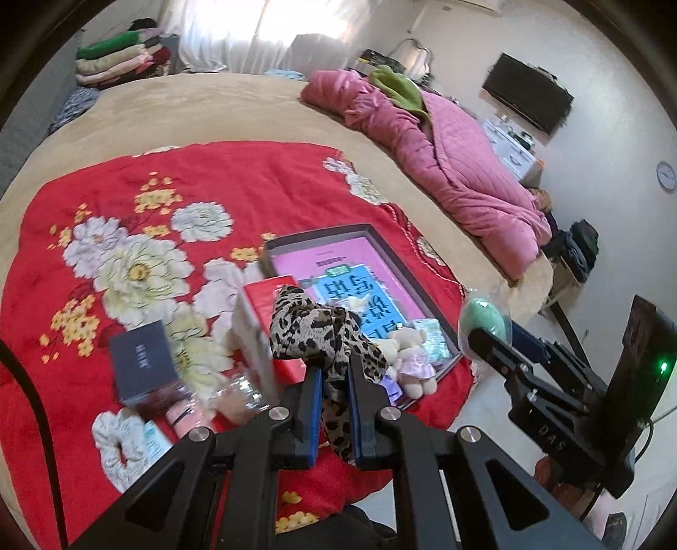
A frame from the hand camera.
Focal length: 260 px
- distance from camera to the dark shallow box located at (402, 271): 46.4cm.
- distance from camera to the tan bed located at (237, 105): 74.4cm.
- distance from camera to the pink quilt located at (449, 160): 74.2cm.
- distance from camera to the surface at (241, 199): 45.4cm.
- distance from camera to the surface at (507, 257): 63.0cm.
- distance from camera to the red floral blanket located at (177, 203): 39.4cm.
